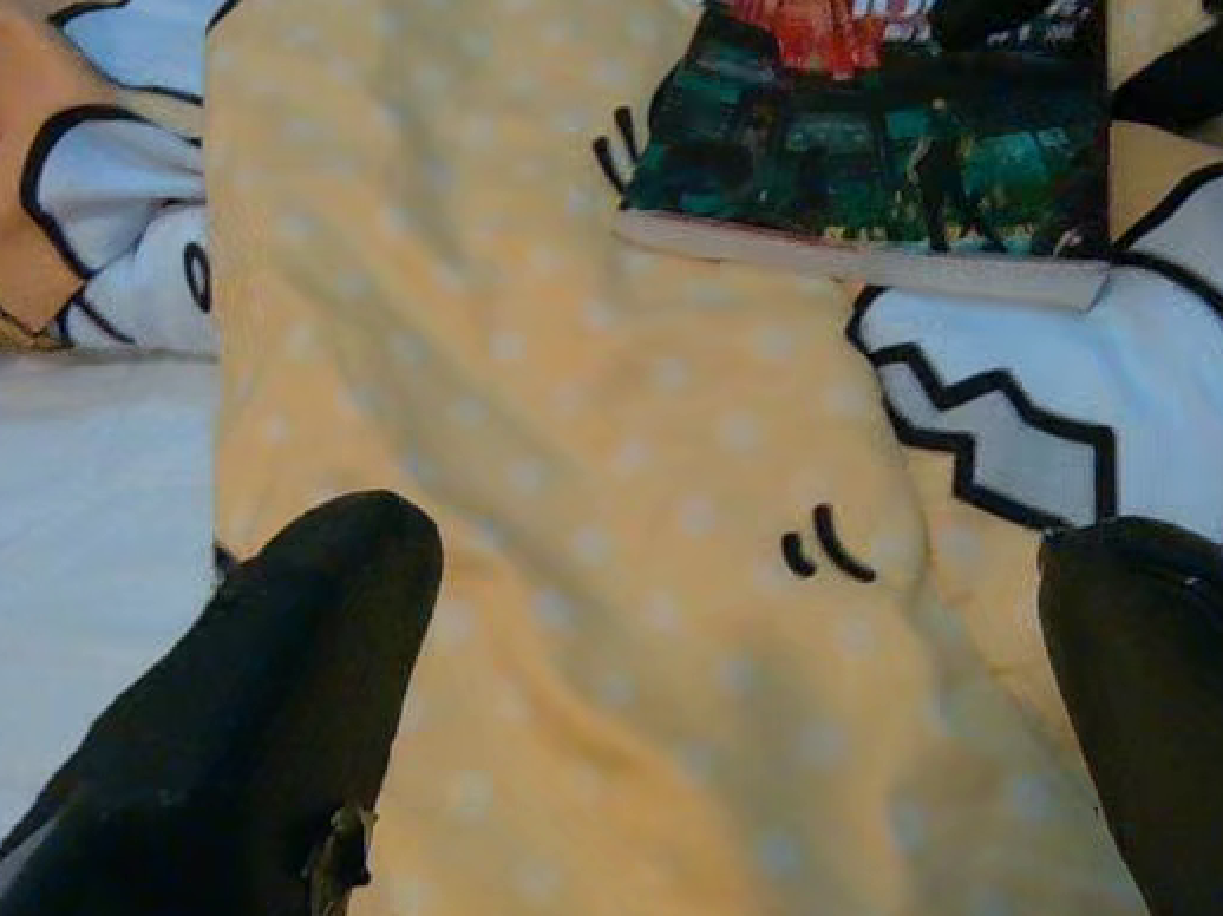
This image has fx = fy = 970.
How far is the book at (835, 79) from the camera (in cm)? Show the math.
True span ≈ 13.6 cm
Edge pixels: (679, 62), (1109, 111)
Span in the image = √((1109 − 679)² + (111 − 62)²) = 433 px
Distance = focal length × true span / span in the image = 970 × 13.6 / 433 = 30.5 cm
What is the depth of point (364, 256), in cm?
29.0
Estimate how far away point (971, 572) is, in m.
0.24
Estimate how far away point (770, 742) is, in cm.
22.1
